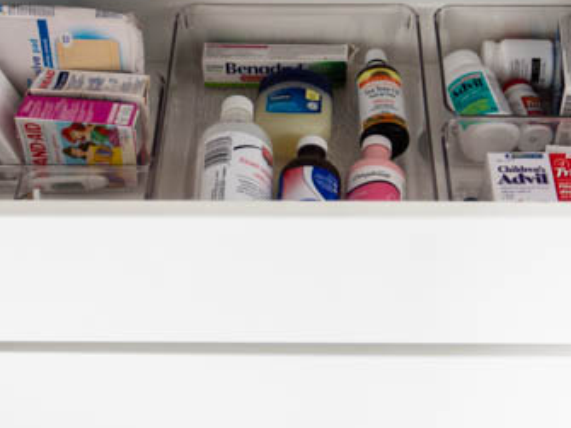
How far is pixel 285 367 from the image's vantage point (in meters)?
0.89

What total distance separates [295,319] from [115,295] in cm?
16

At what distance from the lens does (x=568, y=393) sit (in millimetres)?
915

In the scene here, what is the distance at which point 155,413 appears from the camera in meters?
0.97

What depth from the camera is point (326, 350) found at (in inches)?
35.2

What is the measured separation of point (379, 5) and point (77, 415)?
0.55 metres

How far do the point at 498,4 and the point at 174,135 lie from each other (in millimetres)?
387

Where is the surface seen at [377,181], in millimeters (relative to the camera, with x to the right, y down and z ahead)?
(89, -32, 873)

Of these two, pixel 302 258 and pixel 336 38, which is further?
pixel 336 38

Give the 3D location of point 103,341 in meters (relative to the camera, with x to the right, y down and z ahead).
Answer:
(-0.18, 0.13, 0.91)

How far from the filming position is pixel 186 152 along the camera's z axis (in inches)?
39.0

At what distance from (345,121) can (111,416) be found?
1.33 ft

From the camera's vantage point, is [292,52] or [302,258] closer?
[302,258]

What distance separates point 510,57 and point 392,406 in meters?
0.39

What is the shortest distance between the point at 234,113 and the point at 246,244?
0.69 ft

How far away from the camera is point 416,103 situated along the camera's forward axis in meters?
1.01

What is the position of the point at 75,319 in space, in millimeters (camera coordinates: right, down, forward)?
(-193, 97, 842)

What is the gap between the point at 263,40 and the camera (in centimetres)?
104

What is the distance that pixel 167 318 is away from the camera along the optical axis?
838mm

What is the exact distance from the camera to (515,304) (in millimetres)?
811

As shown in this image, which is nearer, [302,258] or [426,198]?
[302,258]
